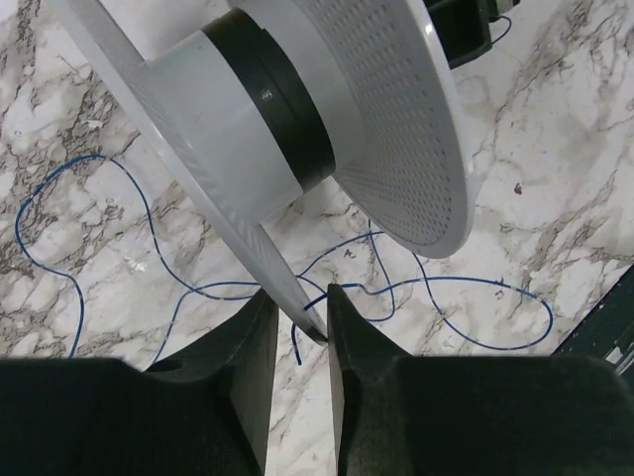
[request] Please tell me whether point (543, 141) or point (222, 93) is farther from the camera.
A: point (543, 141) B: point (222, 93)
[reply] A
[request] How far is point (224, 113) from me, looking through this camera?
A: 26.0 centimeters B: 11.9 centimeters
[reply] B
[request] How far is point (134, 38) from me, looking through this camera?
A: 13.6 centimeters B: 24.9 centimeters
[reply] B
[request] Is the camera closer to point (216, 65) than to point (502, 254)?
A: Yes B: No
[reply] A
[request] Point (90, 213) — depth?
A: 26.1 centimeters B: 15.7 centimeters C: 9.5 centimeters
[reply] A
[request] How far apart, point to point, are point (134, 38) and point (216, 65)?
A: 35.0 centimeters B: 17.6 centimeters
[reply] B
